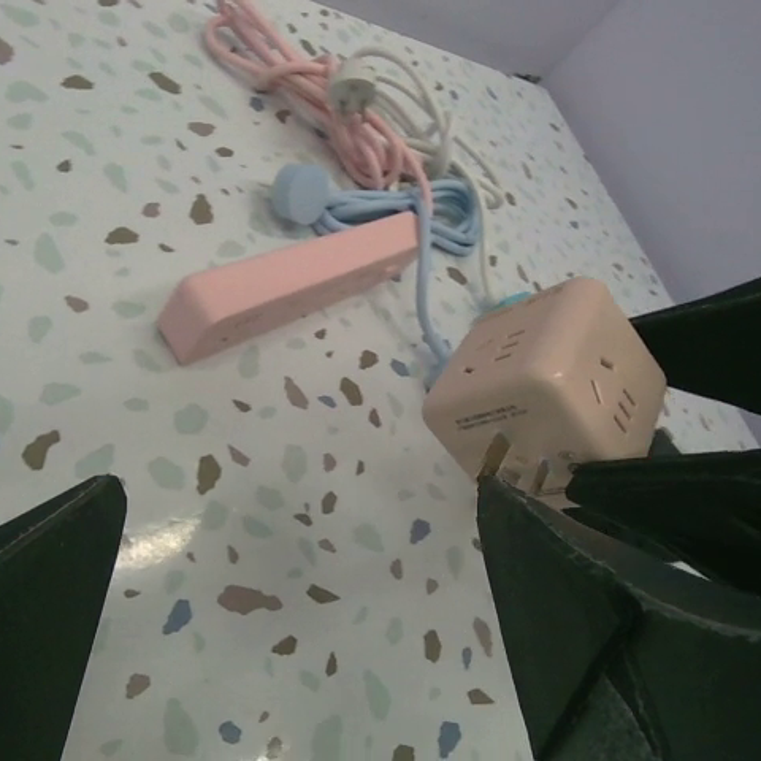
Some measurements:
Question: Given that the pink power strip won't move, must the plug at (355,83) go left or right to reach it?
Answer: Left.

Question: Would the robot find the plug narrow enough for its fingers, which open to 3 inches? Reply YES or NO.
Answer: YES.

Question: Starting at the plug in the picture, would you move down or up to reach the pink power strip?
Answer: Down.

